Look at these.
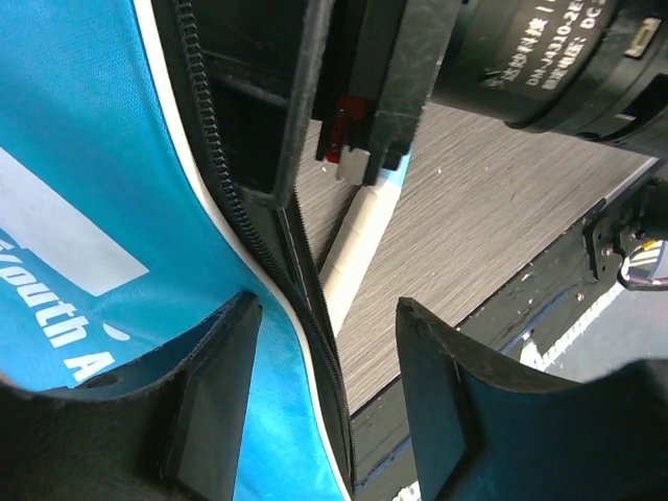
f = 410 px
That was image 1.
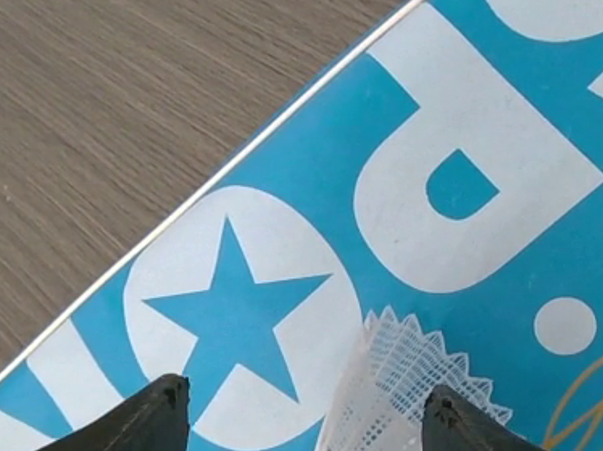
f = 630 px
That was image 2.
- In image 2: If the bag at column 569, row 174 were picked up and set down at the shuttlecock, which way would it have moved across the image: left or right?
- Left.
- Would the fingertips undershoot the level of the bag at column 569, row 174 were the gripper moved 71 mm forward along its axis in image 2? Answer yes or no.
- Yes.
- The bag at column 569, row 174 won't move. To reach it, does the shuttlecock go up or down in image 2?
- Up.
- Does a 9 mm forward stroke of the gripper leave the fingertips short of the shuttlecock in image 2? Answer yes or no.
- Yes.
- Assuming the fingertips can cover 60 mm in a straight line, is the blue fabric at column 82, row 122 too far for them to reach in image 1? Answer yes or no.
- Yes.
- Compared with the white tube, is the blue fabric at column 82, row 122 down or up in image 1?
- Up.
